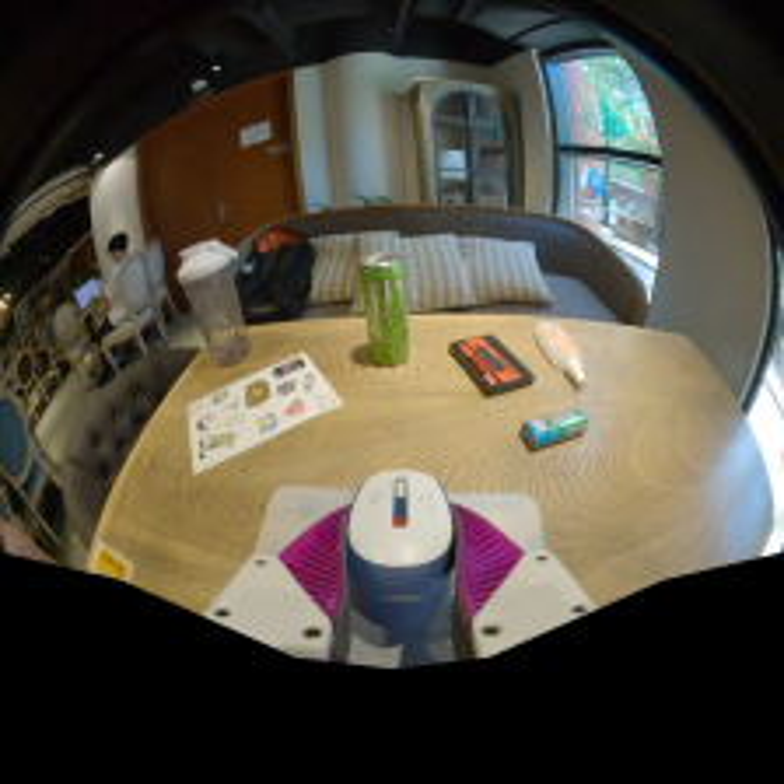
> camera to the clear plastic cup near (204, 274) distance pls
Approximately 0.363 metres.
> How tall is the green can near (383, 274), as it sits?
Approximately 0.147 metres.
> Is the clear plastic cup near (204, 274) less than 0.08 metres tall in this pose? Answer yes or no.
No.
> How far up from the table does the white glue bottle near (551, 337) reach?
Approximately 0.021 metres.
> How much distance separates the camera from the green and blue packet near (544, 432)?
Approximately 0.299 metres.
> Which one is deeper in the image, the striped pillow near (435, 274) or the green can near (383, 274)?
The striped pillow.
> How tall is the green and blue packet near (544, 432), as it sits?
Approximately 0.021 metres.
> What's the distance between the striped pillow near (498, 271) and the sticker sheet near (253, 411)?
Approximately 1.016 metres.
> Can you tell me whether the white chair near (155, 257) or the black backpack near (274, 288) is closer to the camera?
The black backpack.
